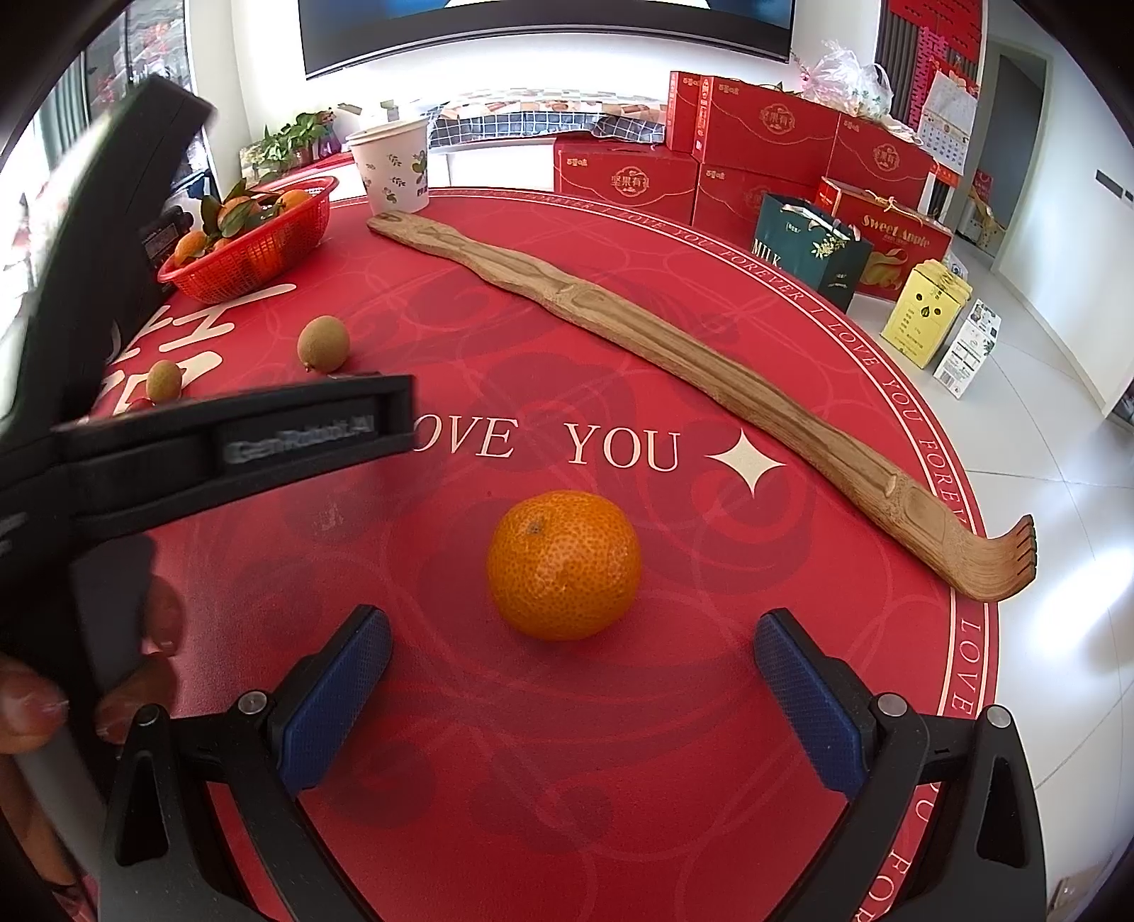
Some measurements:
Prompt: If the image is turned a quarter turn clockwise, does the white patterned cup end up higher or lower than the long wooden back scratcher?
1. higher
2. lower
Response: 1.

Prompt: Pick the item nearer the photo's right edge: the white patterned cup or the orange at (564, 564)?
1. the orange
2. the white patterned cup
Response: 1.

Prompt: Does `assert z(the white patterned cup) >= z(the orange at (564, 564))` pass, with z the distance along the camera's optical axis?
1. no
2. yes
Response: 2.

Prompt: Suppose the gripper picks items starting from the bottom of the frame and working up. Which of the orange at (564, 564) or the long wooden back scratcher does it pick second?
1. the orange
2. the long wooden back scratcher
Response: 2.

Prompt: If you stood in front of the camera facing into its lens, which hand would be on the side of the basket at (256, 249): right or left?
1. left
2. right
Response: 2.

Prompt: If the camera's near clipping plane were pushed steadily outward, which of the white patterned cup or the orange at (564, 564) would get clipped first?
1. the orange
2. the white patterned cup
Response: 1.

